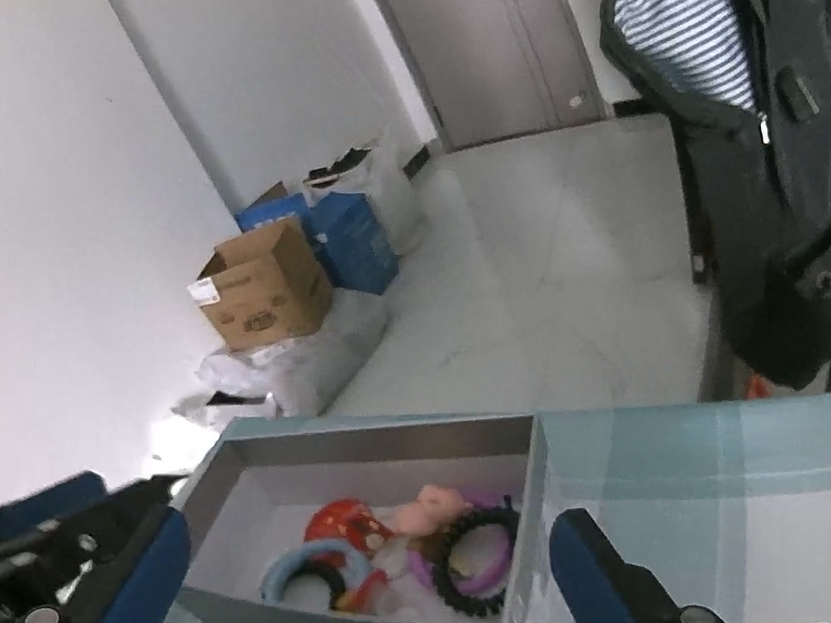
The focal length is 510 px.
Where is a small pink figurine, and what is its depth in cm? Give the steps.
Location: (438, 506)
Edge pixels: (398, 533), (457, 491)
Apparent size = √((457 - 398)² + (533 - 491)²) = 72 px
Actual size ≈ 3.5 cm
Distance from the camera = focal length × actual size / apparent size = 510 × 3.5 / 72 = 24.8 cm
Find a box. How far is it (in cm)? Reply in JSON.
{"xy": [264, 290], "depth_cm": 110.6}
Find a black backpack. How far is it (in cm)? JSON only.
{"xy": [786, 174], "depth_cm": 25.4}
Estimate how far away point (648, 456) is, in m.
0.228
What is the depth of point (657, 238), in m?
1.098
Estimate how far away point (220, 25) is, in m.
1.299
